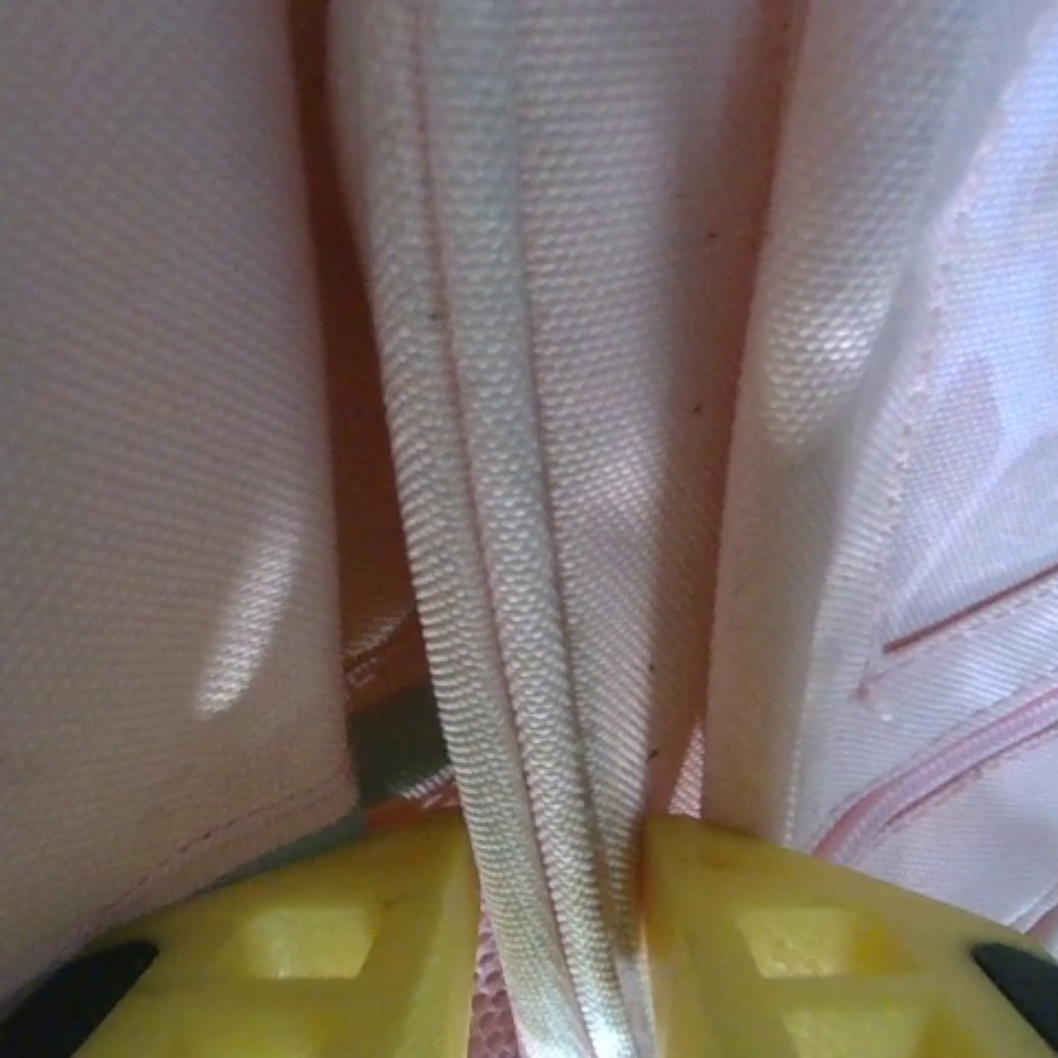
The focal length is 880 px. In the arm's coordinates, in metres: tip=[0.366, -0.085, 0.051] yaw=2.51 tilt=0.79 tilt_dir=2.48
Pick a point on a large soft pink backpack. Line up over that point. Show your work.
Large soft pink backpack: pixel (728, 395)
Spot straight below the gripper: (557, 851)
Offset right in the picture ~ 0.020 m
Offset up in the picture ~ 0.048 m
Picture right, in the arm's axes = (cos(yaw), sin(yaw)) = (cos(2.51), sin(2.51)) = (-0.807, 0.590)
Picture up, in the arm's axes = (-sin(yaw), cos(yaw)) = (-0.590, -0.807)
Move = offset right * picture right + offset up * picture up = 0.020 * (-0.807, 0.590) + 0.048 * (-0.590, -0.807) = (-0.044, -0.027) m
New position = tip + move = (0.366, -0.085) + (-0.044, -0.027) = (0.322, -0.112) m
Distance to move = sqrt((-0.044)**2 + (-0.027)**2) = 0.052 m
Lined up to begin with (within 0.02 m)? 0.052 >= 0.02, so no
